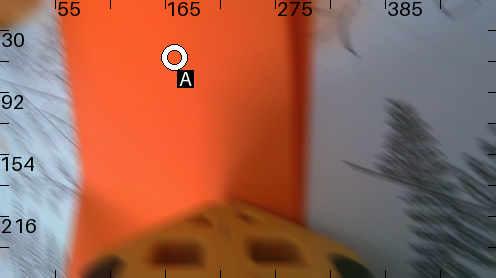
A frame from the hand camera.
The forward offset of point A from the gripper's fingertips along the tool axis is 1.6 cm.
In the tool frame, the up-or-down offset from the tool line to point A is 4.2 cm up.
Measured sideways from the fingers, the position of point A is 1.4 cm left.
